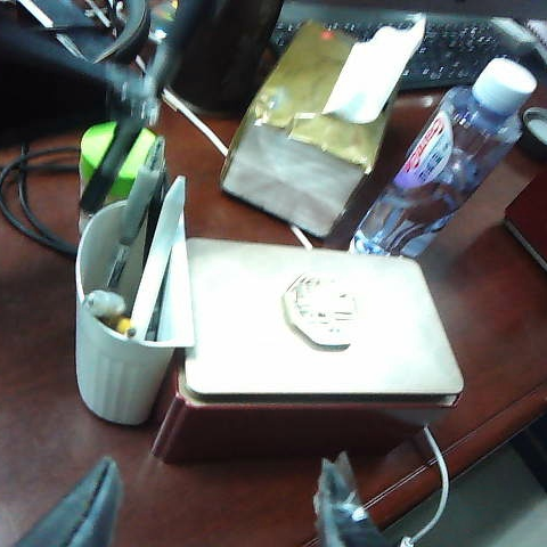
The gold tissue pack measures 10.0 centimetres across.
